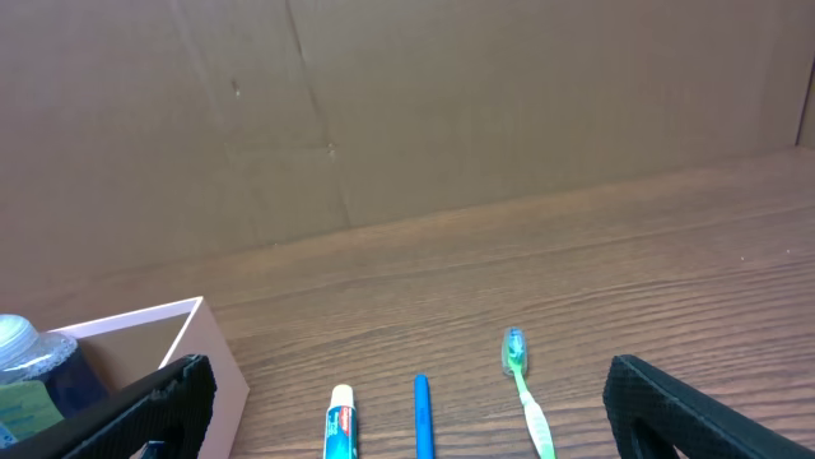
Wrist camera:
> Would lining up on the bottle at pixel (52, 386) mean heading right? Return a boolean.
false
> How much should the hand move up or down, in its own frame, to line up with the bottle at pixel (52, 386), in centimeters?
down: 15.7 cm
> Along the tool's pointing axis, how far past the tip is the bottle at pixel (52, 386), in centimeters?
14.8 cm
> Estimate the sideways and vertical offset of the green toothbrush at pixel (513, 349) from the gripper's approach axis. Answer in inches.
right: 3.4 in and down: 5.9 in
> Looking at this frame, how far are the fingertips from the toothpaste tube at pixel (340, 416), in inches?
9.1 in
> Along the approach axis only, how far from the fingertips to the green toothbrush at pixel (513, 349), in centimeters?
18.4 cm
